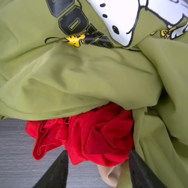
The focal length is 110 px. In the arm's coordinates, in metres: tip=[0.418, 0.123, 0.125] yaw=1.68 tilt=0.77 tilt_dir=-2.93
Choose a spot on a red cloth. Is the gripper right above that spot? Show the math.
Red cloth: pixel (94, 135)
Spot straight below the gripper: (101, 148)
Gap right in the image ≈ -0.009 m
Gap up in the image ≈ 0.014 m
Image right, in the arm's axes = (cos(yaw), sin(yaw)) = (cos(1.68), sin(1.68)) = (-0.109, 0.994)
Image up, in the arm's axes = (-sin(yaw), cos(yaw)) = (-0.994, -0.109)
Move = gap right * image right + gap up * image up = -0.009 * (-0.109, 0.994) + 0.014 * (-0.994, -0.109) = (-0.013, -0.010) m
Target = tip + move = (0.418, 0.123) + (-0.013, -0.010) = (0.405, 0.113) m
Distance to move = sqrt((-0.013)^2 + (-0.010)^2) = 0.016 m
Lined up (within 0.02 m)? 0.016 < 0.02, so yes
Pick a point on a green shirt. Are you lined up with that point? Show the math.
Green shirt: pixel (86, 78)
Spot straight below the gripper: (101, 148)
Gap right in the image ≈ -0.016 m
Gap up in the image ≈ 0.075 m
Image right, in the arm's axes = (cos(yaw), sin(yaw)) = (cos(1.68), sin(1.68)) = (-0.109, 0.994)
Image up, in the arm's axes = (-sin(yaw), cos(yaw)) = (-0.994, -0.109)
Move = gap right * image right + gap up * image up = -0.016 * (-0.109, 0.994) + 0.075 * (-0.994, -0.109) = (-0.073, -0.024) m
Target = tip + move = (0.418, 0.123) + (-0.073, -0.024) = (0.345, 0.099) m
Distance to move = sqrt((-0.073)^2 + (-0.024)^2) = 0.077 m
Lined up (within 0.02 m)? 0.077 >= 0.02, so no
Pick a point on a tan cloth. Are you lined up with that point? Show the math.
Tan cloth: pixel (110, 175)
Spot straight below the gripper: (101, 148)
Gap right in the image ≈ 0.010 m
Gap up in the image ≈ -0.037 m
Image right, in the arm's axes = (cos(yaw), sin(yaw)) = (cos(1.68), sin(1.68)) = (-0.109, 0.994)
Image up, in the arm's axes = (-sin(yaw), cos(yaw)) = (-0.994, -0.109)
Move = gap right * image right + gap up * image up = 0.010 * (-0.109, 0.994) + (-0.037) * (-0.994, -0.109) = (0.036, 0.014) m
Target = tip + move = (0.418, 0.123) + (0.036, 0.014) = (0.454, 0.137) m
Distance to move = sqrt(0.036^2 + 0.014^2) = 0.039 m
Lined up (within 0.02 m)? 0.039 >= 0.02, so no
